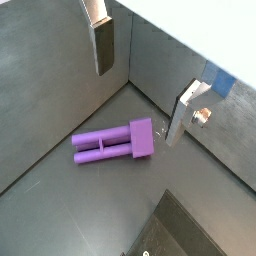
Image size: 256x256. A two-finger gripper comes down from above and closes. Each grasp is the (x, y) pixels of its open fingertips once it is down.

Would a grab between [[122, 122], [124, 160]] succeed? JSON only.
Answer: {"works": true}

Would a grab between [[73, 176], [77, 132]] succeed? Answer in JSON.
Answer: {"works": false, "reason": "off_balance"}

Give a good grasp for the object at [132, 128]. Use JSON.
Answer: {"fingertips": [[114, 126], [121, 163]]}

